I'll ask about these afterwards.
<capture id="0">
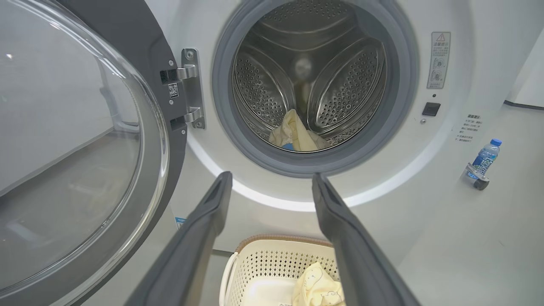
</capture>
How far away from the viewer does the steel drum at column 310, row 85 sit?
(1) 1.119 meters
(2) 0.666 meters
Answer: 2
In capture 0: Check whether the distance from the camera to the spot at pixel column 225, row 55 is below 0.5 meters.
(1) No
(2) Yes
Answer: 2
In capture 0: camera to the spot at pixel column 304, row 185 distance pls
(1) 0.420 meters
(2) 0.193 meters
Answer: 1
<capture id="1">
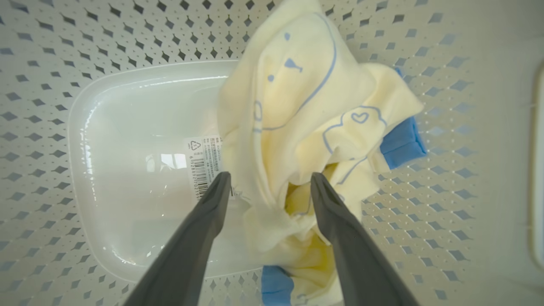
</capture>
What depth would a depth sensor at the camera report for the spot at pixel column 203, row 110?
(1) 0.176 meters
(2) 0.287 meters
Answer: 1
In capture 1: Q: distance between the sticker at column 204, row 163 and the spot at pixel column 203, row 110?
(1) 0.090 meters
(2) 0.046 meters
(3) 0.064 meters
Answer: 2
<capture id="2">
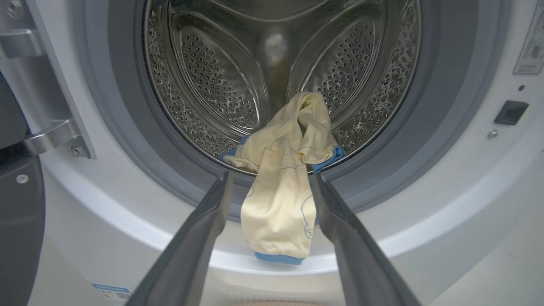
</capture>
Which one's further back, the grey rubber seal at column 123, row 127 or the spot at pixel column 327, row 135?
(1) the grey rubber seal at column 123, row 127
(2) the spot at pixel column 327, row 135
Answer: 2
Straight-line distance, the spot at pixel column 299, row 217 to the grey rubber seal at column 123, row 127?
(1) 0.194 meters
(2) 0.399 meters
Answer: 1
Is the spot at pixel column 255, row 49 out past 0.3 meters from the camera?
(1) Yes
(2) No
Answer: 1
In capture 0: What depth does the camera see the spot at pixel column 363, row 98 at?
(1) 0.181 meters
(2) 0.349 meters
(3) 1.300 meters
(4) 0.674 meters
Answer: 4
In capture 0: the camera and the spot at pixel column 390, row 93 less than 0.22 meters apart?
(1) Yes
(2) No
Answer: 2
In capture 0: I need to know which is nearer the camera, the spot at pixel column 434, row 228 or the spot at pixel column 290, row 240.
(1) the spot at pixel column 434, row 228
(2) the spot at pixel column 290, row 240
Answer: 2
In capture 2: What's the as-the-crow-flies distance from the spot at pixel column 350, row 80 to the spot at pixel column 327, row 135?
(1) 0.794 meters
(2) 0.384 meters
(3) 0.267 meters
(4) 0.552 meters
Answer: 3
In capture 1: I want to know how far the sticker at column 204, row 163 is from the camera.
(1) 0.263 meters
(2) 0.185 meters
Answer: 2
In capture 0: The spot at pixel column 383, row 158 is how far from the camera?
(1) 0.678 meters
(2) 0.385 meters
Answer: 2
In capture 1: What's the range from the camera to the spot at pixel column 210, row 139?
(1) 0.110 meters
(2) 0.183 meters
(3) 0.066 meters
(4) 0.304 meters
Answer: 2
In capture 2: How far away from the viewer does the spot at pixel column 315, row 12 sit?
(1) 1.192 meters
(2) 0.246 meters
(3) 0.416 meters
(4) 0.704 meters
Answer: 3
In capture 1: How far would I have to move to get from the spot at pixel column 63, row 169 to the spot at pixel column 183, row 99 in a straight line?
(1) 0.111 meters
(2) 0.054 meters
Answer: 1
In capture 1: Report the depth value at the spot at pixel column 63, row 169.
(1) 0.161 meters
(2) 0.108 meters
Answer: 1
